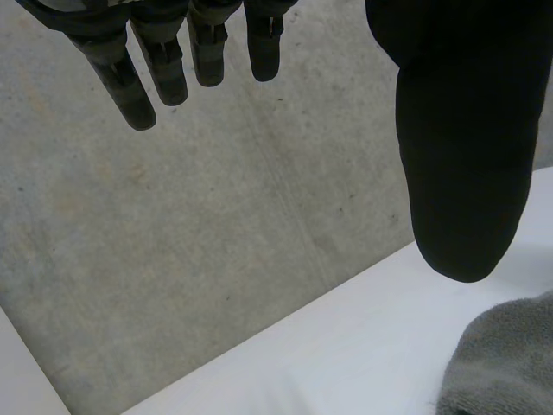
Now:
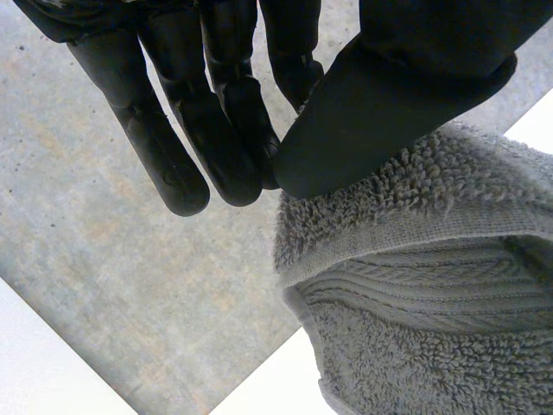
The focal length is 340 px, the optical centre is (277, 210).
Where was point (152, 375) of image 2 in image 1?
[82, 359]
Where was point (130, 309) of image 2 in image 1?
[78, 290]
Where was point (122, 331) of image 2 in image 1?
[63, 309]
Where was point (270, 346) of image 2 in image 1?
[206, 355]
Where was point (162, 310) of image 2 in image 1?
[109, 298]
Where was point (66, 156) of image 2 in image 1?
[53, 126]
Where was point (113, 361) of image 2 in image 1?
[46, 337]
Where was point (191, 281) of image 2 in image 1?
[146, 276]
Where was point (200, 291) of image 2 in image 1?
[151, 288]
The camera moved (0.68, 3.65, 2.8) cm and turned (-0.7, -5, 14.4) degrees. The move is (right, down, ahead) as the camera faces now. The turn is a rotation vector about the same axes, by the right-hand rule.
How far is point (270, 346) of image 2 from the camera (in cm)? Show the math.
Same point in image 1: (206, 355)
Lens distortion: small
Without the rotation = (206, 355) rotated by (0.7, 5, -14.4) degrees = (273, 358)
Parallax in y = 358 - 346 = 12 px
Pixels from centre = 358 - 210 = 148 px
Depth = (focal length * move down - pixels from centre * move ahead) / parallax = (340 * 3.65 - 148 * 2.8) / 12 = (1241 - 414.4) / 12 = 826.6 / 12 = 68.9 cm
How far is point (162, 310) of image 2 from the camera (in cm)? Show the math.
Same point in image 1: (109, 298)
Lens distortion: small
Without the rotation = (109, 298) rotated by (0.7, 5, -14.4) degrees = (170, 324)
Parallax in y = 324 - 310 = 14 px
Pixels from centre = 324 - 210 = 114 px
Depth = (focal length * move down - pixels from centre * move ahead) / parallax = (340 * 3.65 - 114 * 2.8) / 14 = (1241 - 319.2) / 14 = 921.8 / 14 = 65.8 cm
